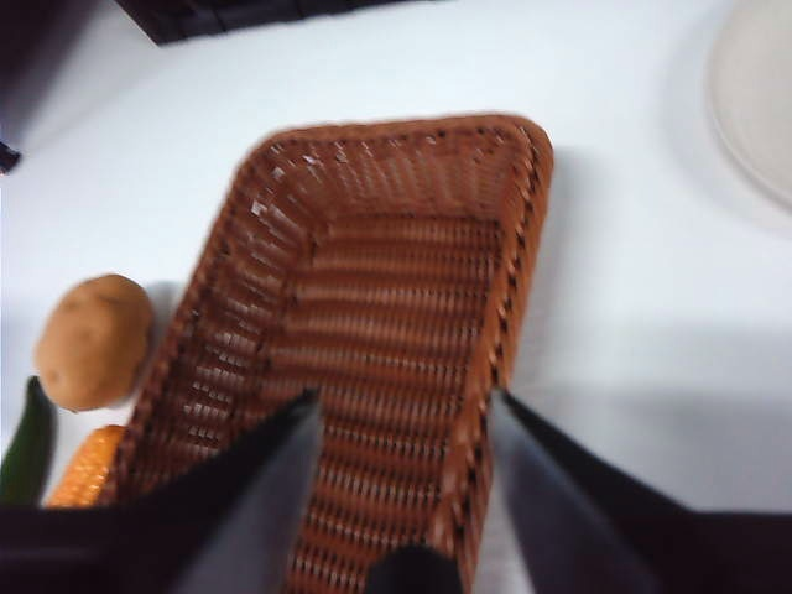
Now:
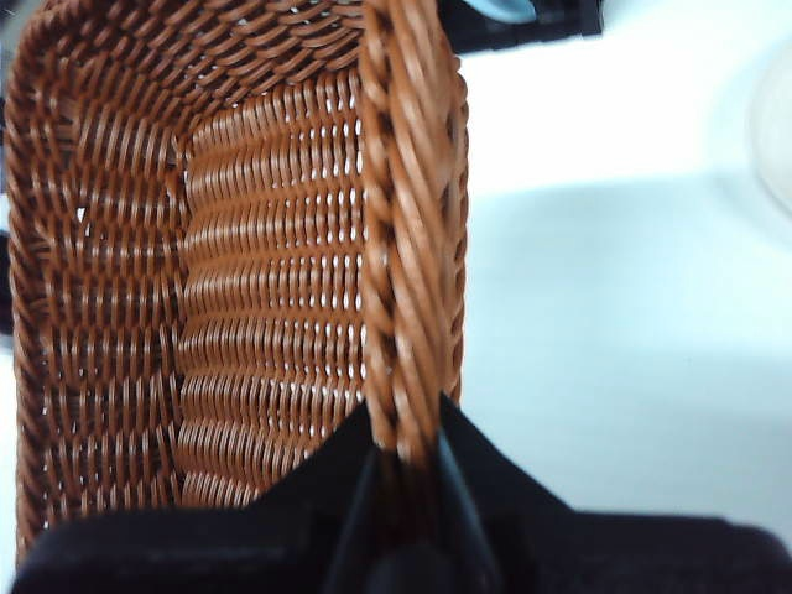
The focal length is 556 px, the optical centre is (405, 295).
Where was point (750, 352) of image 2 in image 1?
[690, 335]
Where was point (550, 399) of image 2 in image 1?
hidden
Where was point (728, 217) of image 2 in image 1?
[669, 178]
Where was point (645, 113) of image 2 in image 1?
[581, 60]
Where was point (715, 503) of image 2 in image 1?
hidden
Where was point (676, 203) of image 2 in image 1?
[612, 163]
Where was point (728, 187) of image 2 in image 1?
[670, 144]
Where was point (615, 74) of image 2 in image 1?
[550, 17]
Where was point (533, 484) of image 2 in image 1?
on the gripper
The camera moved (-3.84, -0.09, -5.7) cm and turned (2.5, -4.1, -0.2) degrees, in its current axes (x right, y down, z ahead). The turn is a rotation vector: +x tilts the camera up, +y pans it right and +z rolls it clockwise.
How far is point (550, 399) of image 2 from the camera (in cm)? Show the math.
Match in image 1: hidden, so can't triangulate
Depth by eye: about 35.9 cm
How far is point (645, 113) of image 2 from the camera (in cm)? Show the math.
Match in image 1: (581, 60)
Lens distortion: small
Without the rotation = (581, 60) rotated by (-2.5, 4.1, 0.2) degrees = (623, 83)
Disparity in y = 83 - 113 = -30 px
Pixels from centre = 83 - 295 = -212 px
Depth = (focal length * move down - pixels from centre * move ahead) / disparity = (556 * (-0.09) - (-212) * (-5.7)) / (-30) = (-50.04 - 1208.4) / (-30) = -1258.44 / (-30) = 41.9 cm
